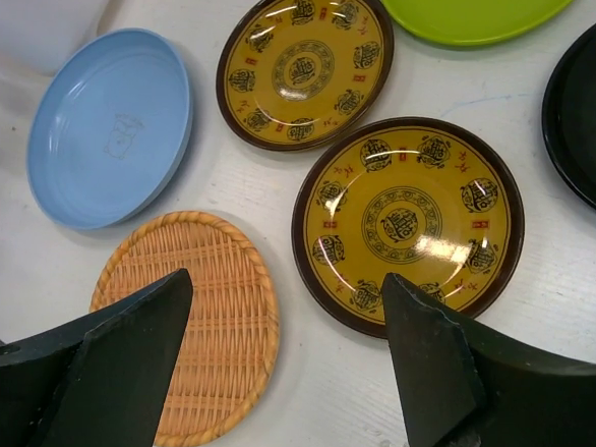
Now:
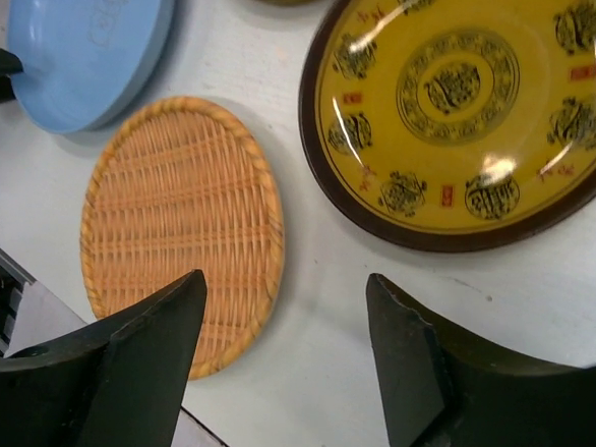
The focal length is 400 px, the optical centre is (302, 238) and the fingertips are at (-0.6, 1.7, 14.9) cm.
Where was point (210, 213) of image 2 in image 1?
[213, 303]
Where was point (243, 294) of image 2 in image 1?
[242, 371]
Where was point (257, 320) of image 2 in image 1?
[256, 392]
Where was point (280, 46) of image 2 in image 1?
[274, 179]
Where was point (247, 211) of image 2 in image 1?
[247, 304]
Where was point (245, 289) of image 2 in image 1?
[244, 367]
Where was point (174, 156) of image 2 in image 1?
[183, 256]
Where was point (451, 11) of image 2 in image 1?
[397, 174]
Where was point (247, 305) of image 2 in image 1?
[245, 380]
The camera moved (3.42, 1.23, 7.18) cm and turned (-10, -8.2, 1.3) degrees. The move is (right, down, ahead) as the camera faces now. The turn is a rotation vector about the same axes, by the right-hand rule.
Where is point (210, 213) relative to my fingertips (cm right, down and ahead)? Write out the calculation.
Same point in image 1: (213, 303)
Lens distortion: small
With the camera's turn undone = (213, 303) rotated by (10, 8.2, -1.3) degrees = (273, 233)
Disparity in x = 273 - 210 = 63 px
Pixels from centre = 273 - 302 = -29 px
Depth = (focal length × move right - pixels from centre × move ahead) / disparity = (400 × 3.42 - (-29) × 7.18) / 63 = (1368 - (-208.22)) / 63 = 1576.22 / 63 = 25.0 cm
Right of the camera = (x - centre x) × depth / focal length = (210 - 302) × 25.0 / 400 = -5.8 cm
Down from the camera = (y - centre y) × depth / focal length = (213 - 238) × 25.0 / 400 = -1.6 cm
Offset = (right, down, depth) - fingertips = (-5.8, -1.6, 25.0) - (-0.6, 1.7, 14.9) = (-5.2, -3.3, 10.1) cm
Is that point where the fingertips would close? no
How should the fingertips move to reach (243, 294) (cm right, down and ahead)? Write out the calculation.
Same point in image 1: (242, 371)
Lens distortion: small
With the camera's turn undone = (242, 371) rotated by (10, 8.2, -1.3) degrees = (303, 297)
Disparity in x = 303 - 243 = 60 px
Pixels from centre = 303 - 302 = 1 px
Depth = (focal length × move right - pixels from centre × move ahead) / disparity = (400 × 3.42 - 1 × 7.18) / 60 = (1368 - 7.18) / 60 = 1360.82 / 60 = 22.7 cm
Right of the camera = (x - centre x) × depth / focal length = (243 - 302) × 22.7 / 400 = -3.3 cm
Down from the camera = (y - centre y) × depth / focal length = (294 - 238) × 22.7 / 400 = 3.2 cm
Offset = (right, down, depth) - fingertips = (-3.3, 3.2, 22.7) - (-0.6, 1.7, 14.9) = (-2.7, 1.5, 7.8) cm
Is that point where the fingertips would close? no
